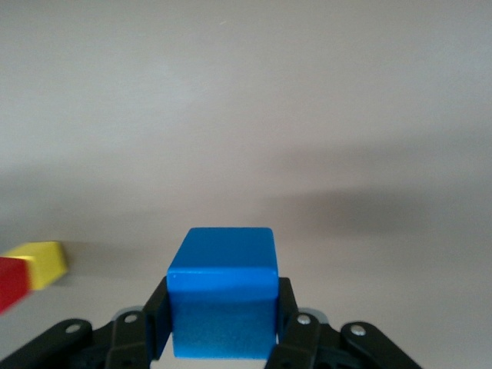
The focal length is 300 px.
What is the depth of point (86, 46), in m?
0.36
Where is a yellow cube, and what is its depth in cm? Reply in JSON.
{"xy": [44, 257], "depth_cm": 39.8}
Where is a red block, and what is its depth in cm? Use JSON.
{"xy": [14, 274], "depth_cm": 35.4}
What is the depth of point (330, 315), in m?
0.41
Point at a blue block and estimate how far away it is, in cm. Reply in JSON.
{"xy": [223, 273], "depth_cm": 12.9}
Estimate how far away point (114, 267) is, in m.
0.42
